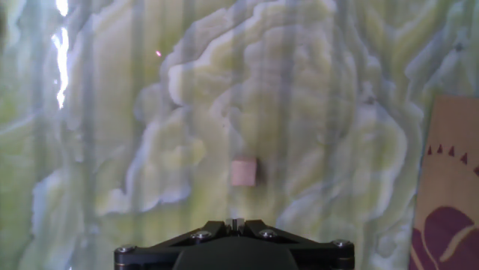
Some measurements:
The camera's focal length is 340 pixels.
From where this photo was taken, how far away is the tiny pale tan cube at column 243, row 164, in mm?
270 millimeters
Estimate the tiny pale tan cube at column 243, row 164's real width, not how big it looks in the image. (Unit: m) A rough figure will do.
0.02 meters
